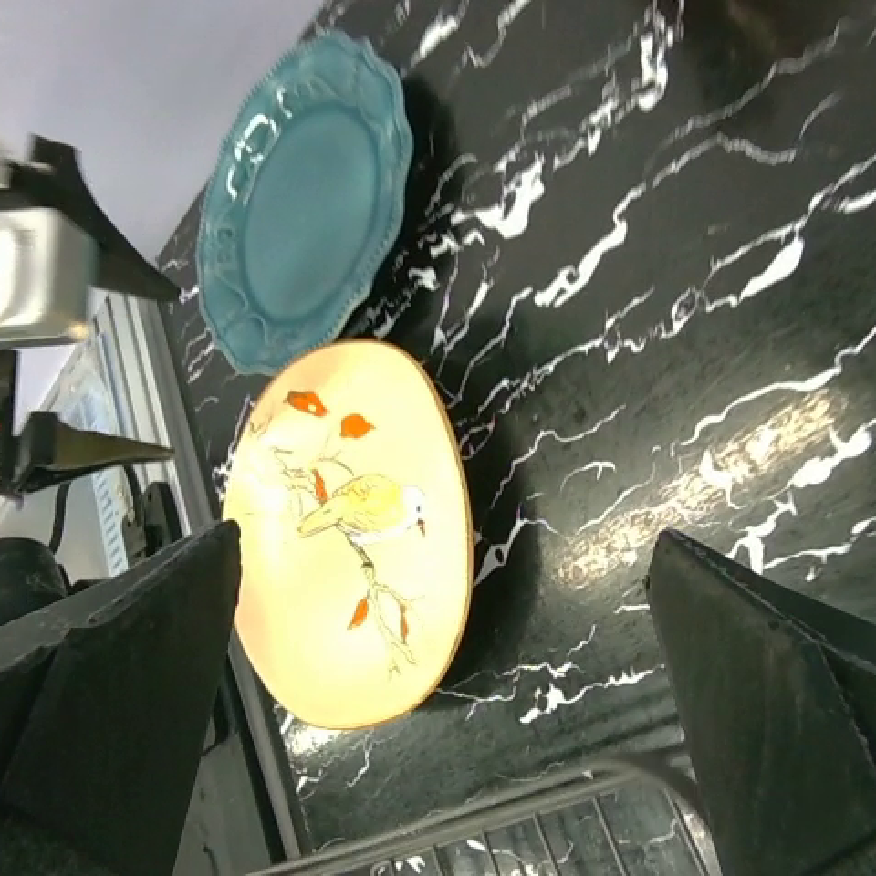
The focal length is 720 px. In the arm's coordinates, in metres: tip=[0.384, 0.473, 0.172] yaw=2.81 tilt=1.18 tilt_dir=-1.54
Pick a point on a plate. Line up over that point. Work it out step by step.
Plate: pixel (303, 196)
Going straight down, the gripper lands at: (717, 551)
Offset right in the picture ≈ -0.237 m
Offset up in the picture ≈ 0.226 m
Picture right, in the arm's axes = (cos(yaw), sin(yaw)) = (cos(2.81), sin(2.81)) = (-0.946, 0.326)
Picture up, in the arm's axes = (-sin(yaw), cos(yaw)) = (-0.326, -0.946)
Move = offset right × picture right + offset up × picture up = -0.237 × (-0.946, 0.326) + 0.226 × (-0.326, -0.946) = (0.151, -0.291) m
New position = tip + move = (0.384, 0.473) + (0.151, -0.291) = (0.535, 0.182) m
Length of the move = √(0.151² + (-0.291)²) = 0.328 m
Lined up to begin with (within 0.02 m)? 0.328 ≥ 0.02, so no
